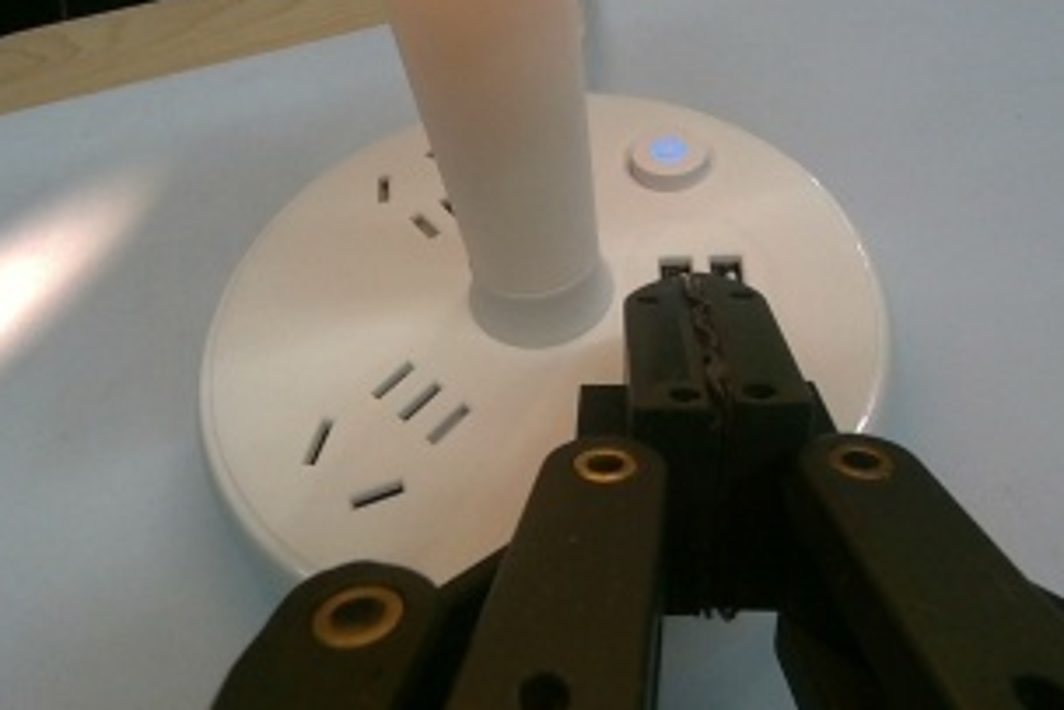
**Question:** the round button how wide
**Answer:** 1.5 cm

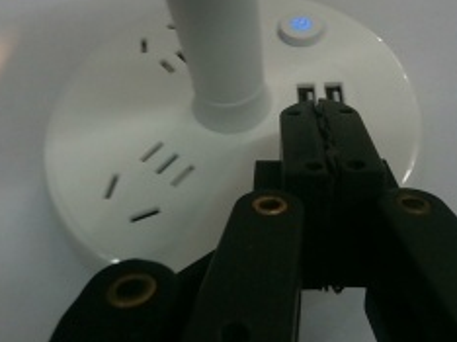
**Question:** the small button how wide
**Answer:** 1.6 cm

